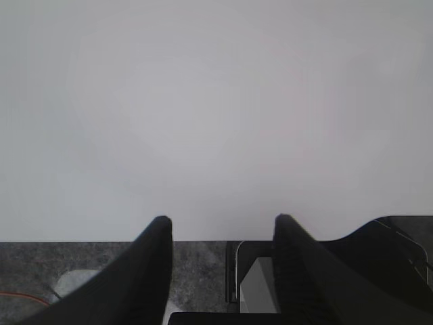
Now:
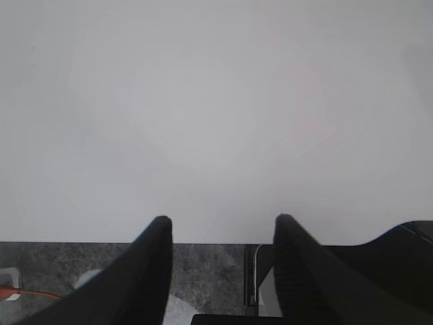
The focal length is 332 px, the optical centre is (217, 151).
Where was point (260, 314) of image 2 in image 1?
[241, 311]
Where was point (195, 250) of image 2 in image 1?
[177, 248]
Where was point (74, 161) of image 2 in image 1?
[50, 158]
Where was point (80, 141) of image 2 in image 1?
[56, 137]
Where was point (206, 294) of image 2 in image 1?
[188, 292]
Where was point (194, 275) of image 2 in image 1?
[175, 273]
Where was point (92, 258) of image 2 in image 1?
[71, 258]
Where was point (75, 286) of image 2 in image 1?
[53, 287]
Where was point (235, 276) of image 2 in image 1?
[216, 274]
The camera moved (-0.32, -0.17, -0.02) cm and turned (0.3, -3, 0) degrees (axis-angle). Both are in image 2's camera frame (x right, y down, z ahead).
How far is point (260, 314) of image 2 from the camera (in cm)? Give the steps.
In image 1: (241, 311)
Lens distortion: small
Without the rotation = (241, 311) rotated by (-0.3, 3, 0) degrees = (259, 314)
Parallax in x = 259 − 260 = -1 px, too small to triangulate
Estimated depth ≈ 94.1 cm
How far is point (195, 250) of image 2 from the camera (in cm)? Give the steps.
In image 1: (177, 248)
Lens distortion: small
Without the rotation = (177, 248) rotated by (-0.3, 3, 0) degrees = (194, 249)
Parallax in x = 194 − 195 = -1 px, too small to triangulate
Estimated depth ≈ 110.9 cm
